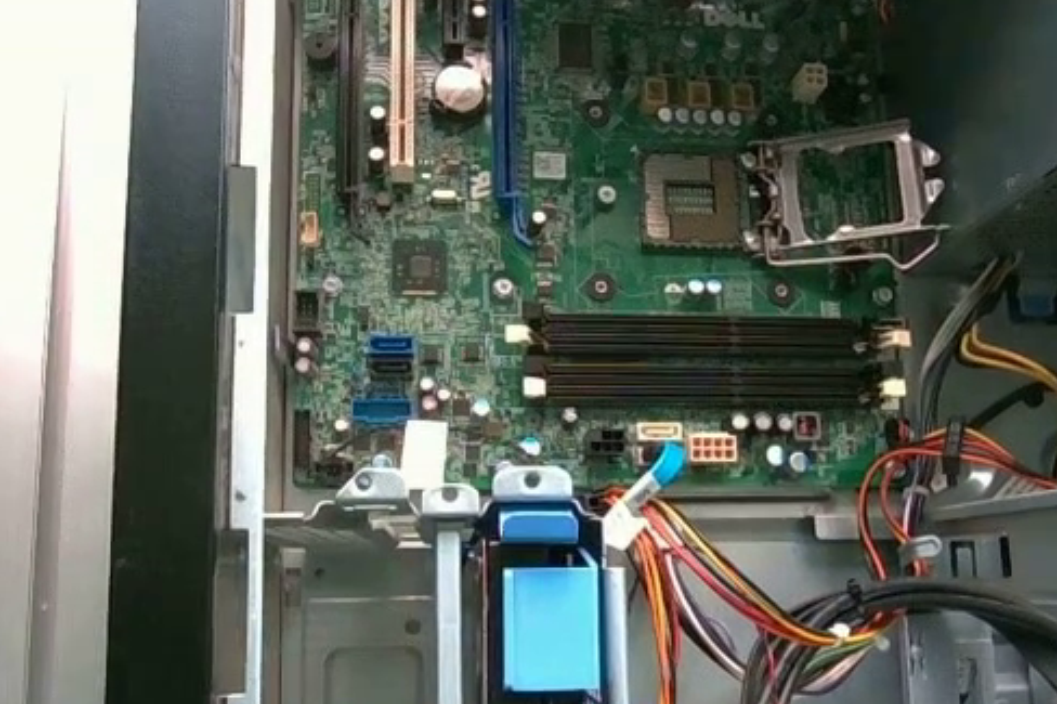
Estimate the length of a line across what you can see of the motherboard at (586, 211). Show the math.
Actual size ~ 23.9 cm
Edges: (299, 211), (902, 211)
Apparent size = 902 - 299 = 603 px
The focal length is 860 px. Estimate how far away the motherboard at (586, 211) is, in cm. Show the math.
Depth = focal length * actual size / apparent size = 860 * 23.9 / 603 = 34.1 cm
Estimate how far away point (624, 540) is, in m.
0.272
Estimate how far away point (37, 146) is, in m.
0.339
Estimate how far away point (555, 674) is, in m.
0.181
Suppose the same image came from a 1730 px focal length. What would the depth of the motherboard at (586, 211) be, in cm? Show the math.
Depth = focal length * actual size / apparent size = 1730 * 23.9 / 603 = 68.6 cm
